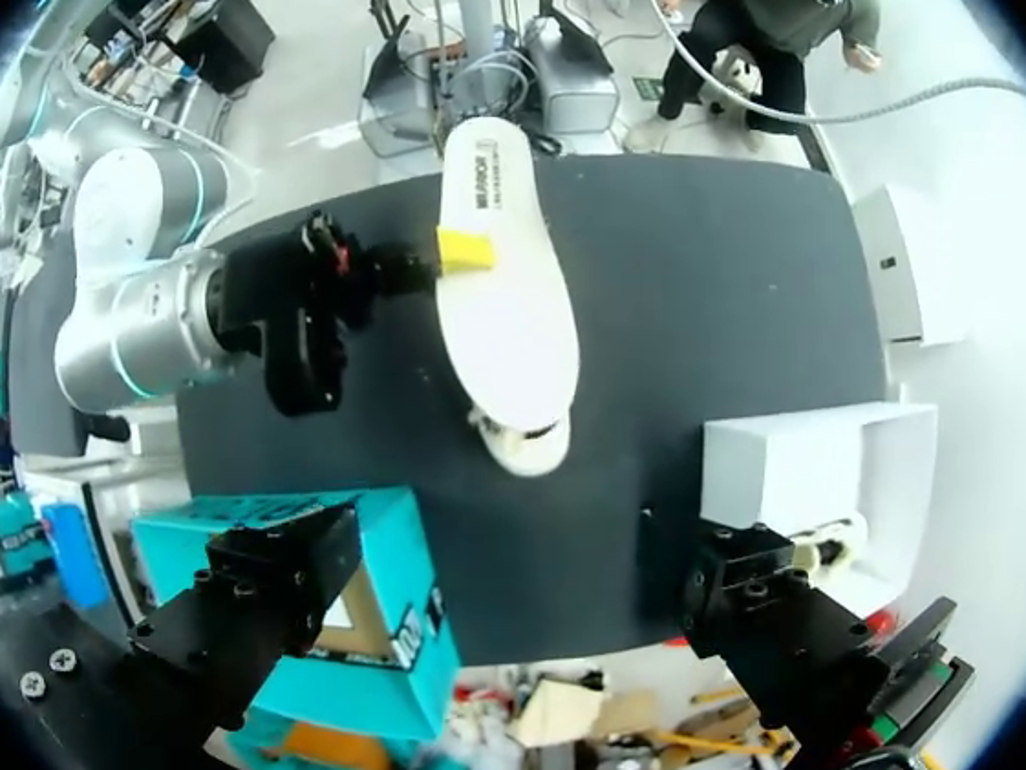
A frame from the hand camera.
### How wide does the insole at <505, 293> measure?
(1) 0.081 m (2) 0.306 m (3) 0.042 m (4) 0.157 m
(1) 0.081 m

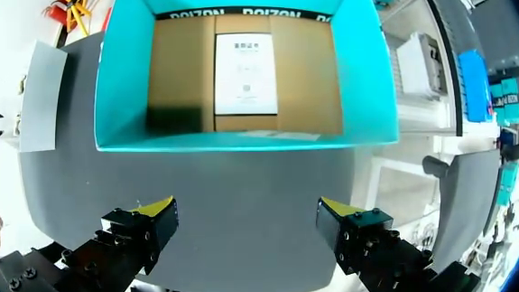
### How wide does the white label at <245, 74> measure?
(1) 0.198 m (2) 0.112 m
(2) 0.112 m

